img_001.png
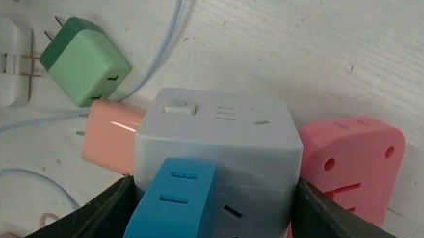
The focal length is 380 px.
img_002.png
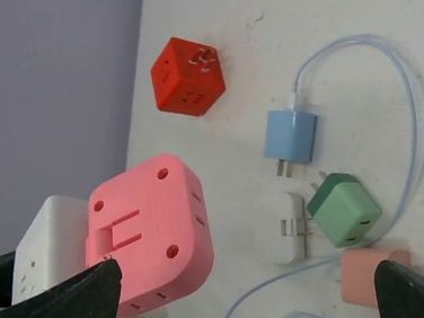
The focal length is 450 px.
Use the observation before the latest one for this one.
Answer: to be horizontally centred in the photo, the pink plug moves left.
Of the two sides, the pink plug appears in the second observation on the left.
